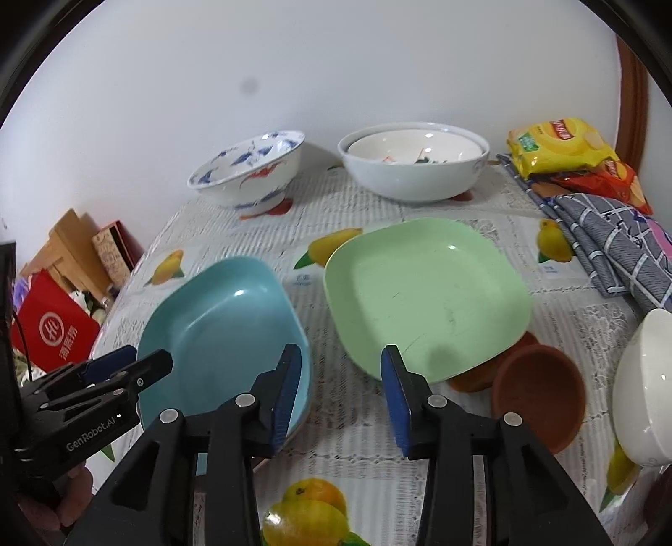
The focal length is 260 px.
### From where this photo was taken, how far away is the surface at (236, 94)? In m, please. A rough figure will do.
0.32m

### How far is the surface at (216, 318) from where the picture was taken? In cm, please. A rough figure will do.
19cm

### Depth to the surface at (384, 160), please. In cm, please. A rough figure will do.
35cm

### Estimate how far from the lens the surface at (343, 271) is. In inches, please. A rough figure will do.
9in

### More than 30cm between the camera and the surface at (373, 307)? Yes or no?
no

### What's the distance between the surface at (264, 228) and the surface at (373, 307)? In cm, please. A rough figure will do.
19cm

